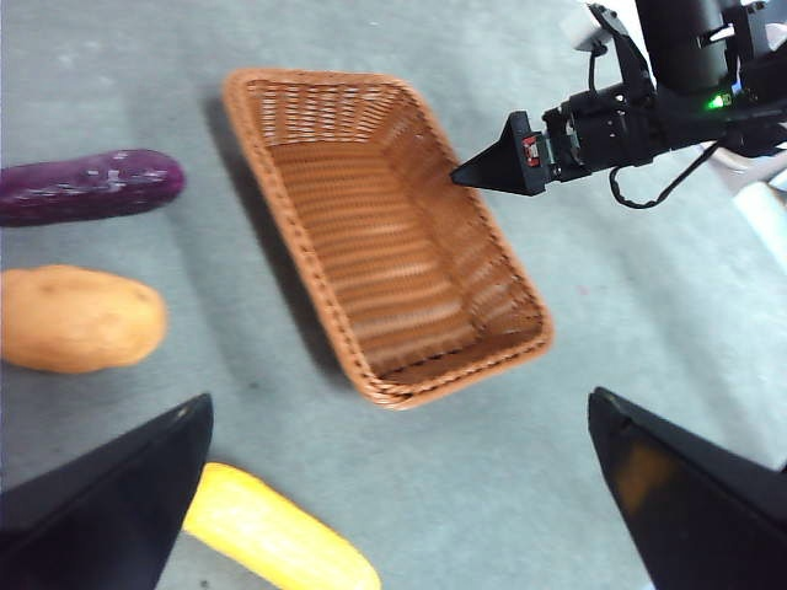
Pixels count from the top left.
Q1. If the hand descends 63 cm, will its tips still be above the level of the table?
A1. Nope.

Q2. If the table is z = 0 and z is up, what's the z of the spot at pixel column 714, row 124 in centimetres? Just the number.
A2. 23.5

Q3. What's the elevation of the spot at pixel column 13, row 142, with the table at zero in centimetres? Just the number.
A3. 0.0

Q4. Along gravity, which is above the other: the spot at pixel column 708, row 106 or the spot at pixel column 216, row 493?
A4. spot at pixel column 708, row 106

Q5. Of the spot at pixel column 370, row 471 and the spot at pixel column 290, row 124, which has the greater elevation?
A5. spot at pixel column 290, row 124

